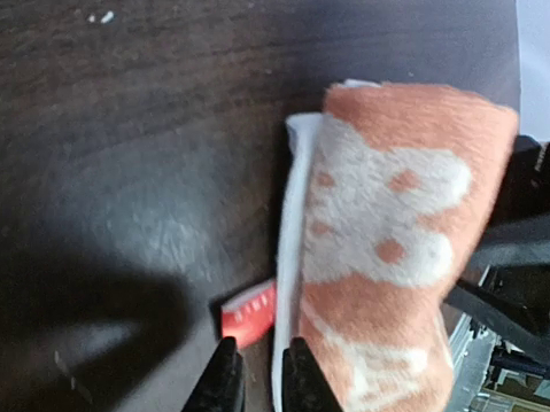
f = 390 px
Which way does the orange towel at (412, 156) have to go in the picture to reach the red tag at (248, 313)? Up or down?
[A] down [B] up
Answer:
[A]
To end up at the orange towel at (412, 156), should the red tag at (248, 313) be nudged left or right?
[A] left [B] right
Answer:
[B]
